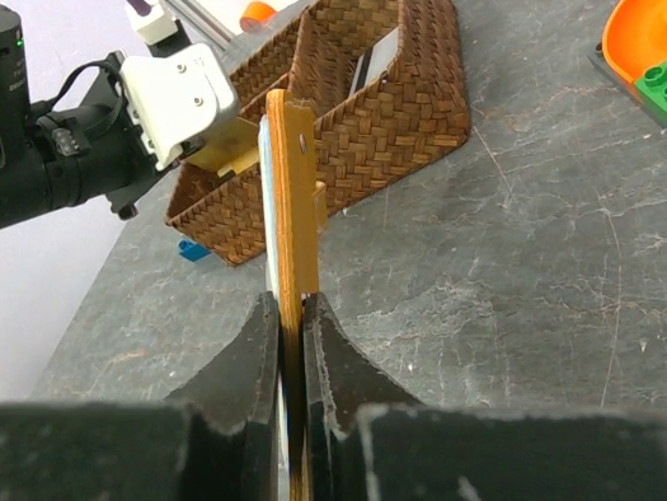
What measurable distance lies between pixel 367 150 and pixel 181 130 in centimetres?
13.5

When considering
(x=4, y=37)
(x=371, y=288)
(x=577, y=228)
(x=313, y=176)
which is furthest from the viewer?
(x=371, y=288)

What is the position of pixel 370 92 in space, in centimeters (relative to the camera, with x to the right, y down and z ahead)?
(2.3, -9.9, 34.4)

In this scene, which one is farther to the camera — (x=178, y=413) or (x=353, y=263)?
(x=353, y=263)

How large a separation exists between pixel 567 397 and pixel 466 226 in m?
0.122

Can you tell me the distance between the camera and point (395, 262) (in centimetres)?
36.4

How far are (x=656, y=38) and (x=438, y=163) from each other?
0.144 m

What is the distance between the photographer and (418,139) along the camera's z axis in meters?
0.372

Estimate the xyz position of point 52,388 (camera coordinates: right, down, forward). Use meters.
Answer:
(-0.364, 0.179, 0.690)

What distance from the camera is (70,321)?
2.787 ft

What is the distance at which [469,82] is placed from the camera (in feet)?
1.333

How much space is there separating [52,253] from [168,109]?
63.9 cm

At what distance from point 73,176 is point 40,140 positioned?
0.086 feet

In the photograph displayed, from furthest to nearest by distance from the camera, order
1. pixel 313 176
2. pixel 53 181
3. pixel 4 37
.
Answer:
pixel 53 181, pixel 4 37, pixel 313 176

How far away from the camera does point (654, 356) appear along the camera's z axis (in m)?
0.230

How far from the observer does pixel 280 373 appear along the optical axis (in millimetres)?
90

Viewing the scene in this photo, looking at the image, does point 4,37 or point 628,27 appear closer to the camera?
point 4,37

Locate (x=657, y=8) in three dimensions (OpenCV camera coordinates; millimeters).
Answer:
(166, -125, 289)

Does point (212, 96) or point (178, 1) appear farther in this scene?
point (178, 1)

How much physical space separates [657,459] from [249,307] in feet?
1.435

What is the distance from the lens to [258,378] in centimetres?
8.7

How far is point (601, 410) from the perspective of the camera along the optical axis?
23.4 centimetres

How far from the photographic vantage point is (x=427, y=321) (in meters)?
0.321
